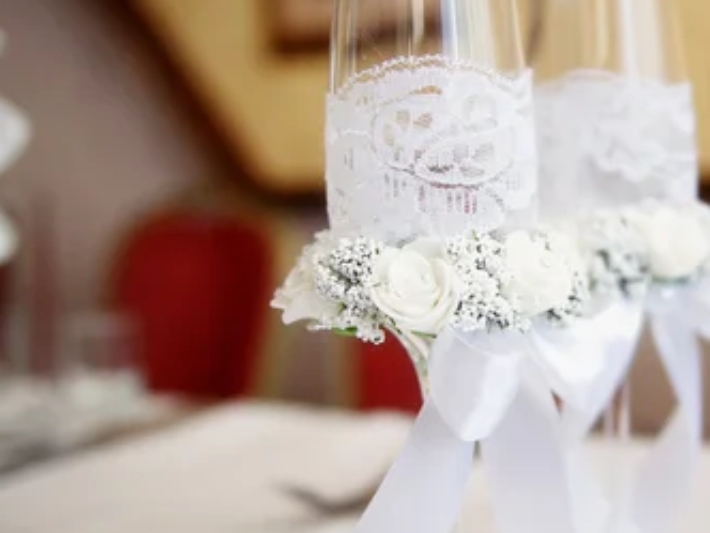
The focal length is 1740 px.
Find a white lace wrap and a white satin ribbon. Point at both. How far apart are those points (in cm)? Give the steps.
White lace wrap: pixel (430, 150), depth: about 48.5 cm
White satin ribbon: pixel (441, 474), depth: about 50.4 cm
Offset in the image plane: about 9.2 cm
Depth offset = 50.4 - 48.5 = 1.9 cm
Straight-line distance = sqrt(offset in the image plane^2 + depth offset^2) = sqrt(9.2^2 + 1.9^2) = 9.4 cm
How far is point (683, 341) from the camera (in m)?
0.592
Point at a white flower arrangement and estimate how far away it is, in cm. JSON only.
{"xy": [435, 283], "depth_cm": 47.1}
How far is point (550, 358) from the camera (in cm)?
50.5
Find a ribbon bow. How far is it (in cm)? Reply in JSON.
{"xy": [681, 433], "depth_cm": 58.7}
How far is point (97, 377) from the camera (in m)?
0.874
